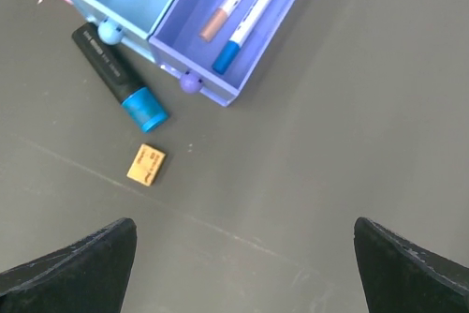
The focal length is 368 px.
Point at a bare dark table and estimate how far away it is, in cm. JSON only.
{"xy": [347, 184], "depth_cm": 36.7}
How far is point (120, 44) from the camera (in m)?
0.329
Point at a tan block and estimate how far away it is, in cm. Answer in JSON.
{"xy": [146, 164], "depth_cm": 32.7}
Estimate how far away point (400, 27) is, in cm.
36.8
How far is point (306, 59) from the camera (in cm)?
35.6
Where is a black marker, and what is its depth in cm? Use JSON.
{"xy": [121, 80], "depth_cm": 31.8}
